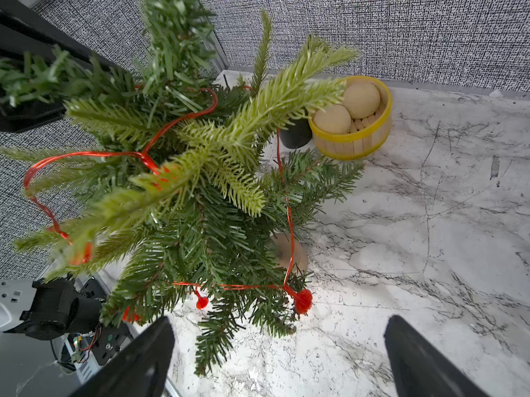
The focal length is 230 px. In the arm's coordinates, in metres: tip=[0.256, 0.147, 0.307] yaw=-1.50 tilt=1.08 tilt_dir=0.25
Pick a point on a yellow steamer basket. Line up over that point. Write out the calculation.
Yellow steamer basket: pixel (353, 145)
Where the gripper would land: (345, 356)
Gap right in the image ≈ 0.065 m
Gap up in the image ≈ 0.321 m
Image right, in the arm's axes = (cos(yaw), sin(yaw)) = (cos(-1.50), sin(-1.50)) = (0.071, -0.997)
Image up, in the arm's axes = (-sin(yaw), cos(yaw)) = (0.997, 0.071)
Move = gap right · image right + gap up · image up = 0.065 · (0.071, -0.997) + 0.321 · (0.997, 0.071) = (0.325, -0.042) m
Target = tip + move = (0.256, 0.147) + (0.325, -0.042) = (0.581, 0.105) m
Length of the move = √(0.325² + (-0.042)²) = 0.328 m
Lined up to begin with (within 0.02 m)? 0.328 ≥ 0.02, so no
